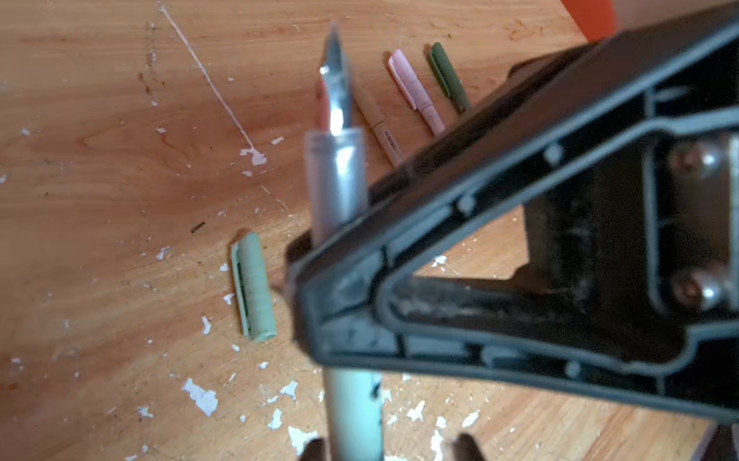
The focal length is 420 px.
Looking through the camera, the spot at pixel (630, 254) is about 0.075 meters away.
The image puts the spot at pixel (102, 213) at a depth of 0.228 meters.
In camera coordinates, the spot at pixel (98, 326) has a depth of 0.208 meters.
